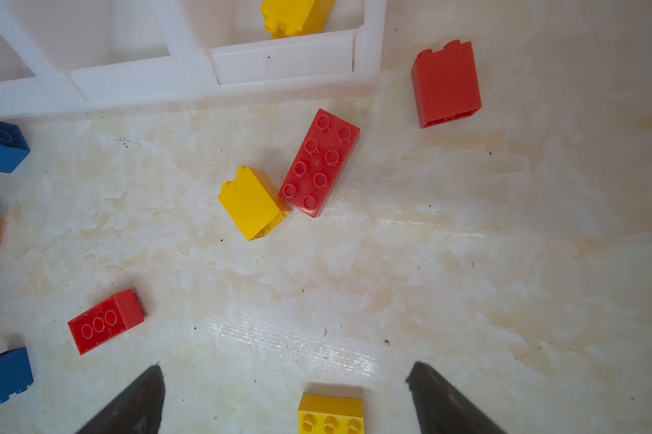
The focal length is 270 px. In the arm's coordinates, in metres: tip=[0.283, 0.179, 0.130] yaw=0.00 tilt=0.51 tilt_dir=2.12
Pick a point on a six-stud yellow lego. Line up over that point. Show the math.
Six-stud yellow lego: at (332, 427)
Where the gripper would land: (326, 290)
Error right in the picture ≈ 0.007 m
Error up in the picture ≈ -0.088 m
Picture right, in the arm's axes = (cos(yaw), sin(yaw)) = (cos(0.00), sin(0.00)) = (1.000, 0.000)
Picture up, in the arm's axes = (-sin(yaw), cos(yaw)) = (0.000, 1.000)
Move = error right * picture right + error up * picture up = 0.007 * (1.000, 0.000) + (-0.088) * (0.000, 1.000) = (0.007, -0.088) m
Target = tip + move = (0.283, 0.179) + (0.007, -0.088) = (0.290, 0.091) m
Distance to move = sqrt(0.007^2 + (-0.088)^2) = 0.088 m
Lined up before the move (within 0.02 m)? 0.088 >= 0.02, so no
